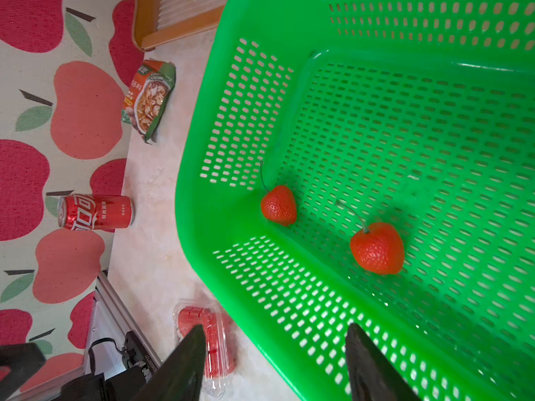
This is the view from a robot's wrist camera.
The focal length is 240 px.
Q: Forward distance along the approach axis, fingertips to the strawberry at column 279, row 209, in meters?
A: Around 0.162 meters to go.
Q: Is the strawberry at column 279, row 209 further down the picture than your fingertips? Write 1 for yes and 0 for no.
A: 0.
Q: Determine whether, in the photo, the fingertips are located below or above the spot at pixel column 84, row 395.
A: In the photo, the fingertips are above the spot at pixel column 84, row 395.
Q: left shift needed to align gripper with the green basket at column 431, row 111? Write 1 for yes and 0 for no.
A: 0
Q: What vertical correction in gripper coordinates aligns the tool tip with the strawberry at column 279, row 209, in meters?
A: For the arm to point straight at the strawberry at column 279, row 209, its up/down shift in the gripper's own frame is 0.027 meters down.
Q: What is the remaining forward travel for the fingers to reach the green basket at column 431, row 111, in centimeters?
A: About 14.7 centimeters, forward only.
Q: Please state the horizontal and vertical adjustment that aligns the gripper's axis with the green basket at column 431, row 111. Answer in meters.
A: It's 0.131 meters to the right and 0.065 meters up in the gripper's frame.
